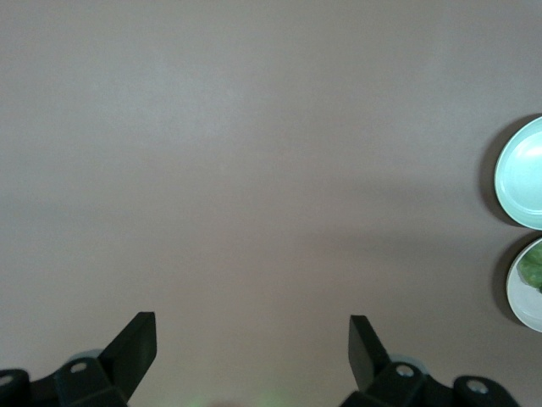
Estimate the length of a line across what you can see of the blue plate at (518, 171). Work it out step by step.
True size ~ 15.5 cm
Edges: (518, 131), (518, 222)
Size in pixels = 222 - 131 = 91 px
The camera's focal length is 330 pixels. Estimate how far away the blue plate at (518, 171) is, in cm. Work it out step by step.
Depth = focal length * true size / size in pixels = 330 * 15.5 / 91 = 56.2 cm
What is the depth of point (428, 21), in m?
0.526
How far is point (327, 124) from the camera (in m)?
0.563
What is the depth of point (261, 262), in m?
0.616
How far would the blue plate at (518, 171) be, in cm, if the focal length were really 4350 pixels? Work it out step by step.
Depth = focal length * true size / size in pixels = 4350 * 15.5 / 91 = 740.9 cm
